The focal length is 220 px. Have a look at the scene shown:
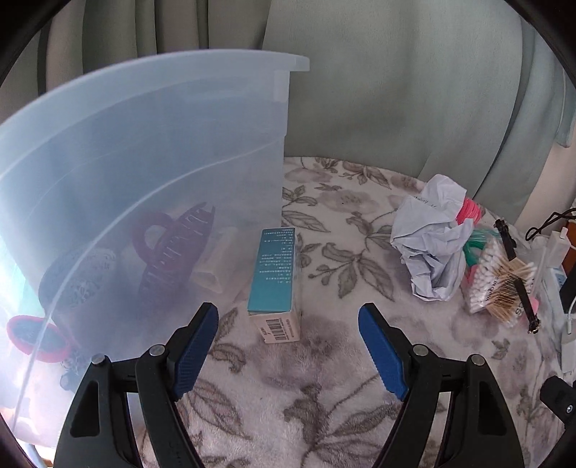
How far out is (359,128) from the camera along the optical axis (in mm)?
267

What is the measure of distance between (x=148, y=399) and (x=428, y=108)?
360 mm

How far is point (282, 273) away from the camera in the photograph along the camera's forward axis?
0.433 feet

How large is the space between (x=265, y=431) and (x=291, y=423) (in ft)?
0.061

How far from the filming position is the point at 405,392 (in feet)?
0.180

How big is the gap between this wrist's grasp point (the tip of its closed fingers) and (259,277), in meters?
0.022

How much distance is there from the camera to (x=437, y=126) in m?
0.204

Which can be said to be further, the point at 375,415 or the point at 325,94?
the point at 325,94

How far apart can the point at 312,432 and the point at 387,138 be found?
0.344 metres

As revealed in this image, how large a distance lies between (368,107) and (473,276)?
238 mm

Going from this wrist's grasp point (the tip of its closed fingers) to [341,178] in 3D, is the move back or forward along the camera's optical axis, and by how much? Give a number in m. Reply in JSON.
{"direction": "forward", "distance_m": 0.193}

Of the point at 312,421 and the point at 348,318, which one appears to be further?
the point at 348,318

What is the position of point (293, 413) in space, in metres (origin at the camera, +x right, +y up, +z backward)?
(0.005, -0.109, -0.114)

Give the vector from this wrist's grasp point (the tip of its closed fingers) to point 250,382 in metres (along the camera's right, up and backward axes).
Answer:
(-0.025, -0.060, 0.000)

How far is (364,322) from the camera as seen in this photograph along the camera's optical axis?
0.103 metres

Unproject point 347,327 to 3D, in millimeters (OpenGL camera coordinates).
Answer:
(48, -63, -158)

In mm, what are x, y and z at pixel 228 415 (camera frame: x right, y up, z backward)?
(-40, -117, -115)

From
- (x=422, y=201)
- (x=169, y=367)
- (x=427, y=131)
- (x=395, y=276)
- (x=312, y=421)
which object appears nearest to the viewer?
(x=169, y=367)

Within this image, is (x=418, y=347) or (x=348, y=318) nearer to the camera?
(x=418, y=347)

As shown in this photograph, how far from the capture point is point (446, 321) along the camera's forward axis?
146 mm

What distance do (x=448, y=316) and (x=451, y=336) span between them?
18mm

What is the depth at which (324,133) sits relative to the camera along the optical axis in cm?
29.1

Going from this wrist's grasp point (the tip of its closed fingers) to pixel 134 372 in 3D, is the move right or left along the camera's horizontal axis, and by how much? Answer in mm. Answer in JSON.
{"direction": "left", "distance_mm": 57}

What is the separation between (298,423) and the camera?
10.9cm

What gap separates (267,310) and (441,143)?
0.945ft

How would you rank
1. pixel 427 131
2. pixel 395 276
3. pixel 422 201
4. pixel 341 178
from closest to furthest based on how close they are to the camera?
pixel 422 201 < pixel 395 276 < pixel 427 131 < pixel 341 178

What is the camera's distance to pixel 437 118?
199mm
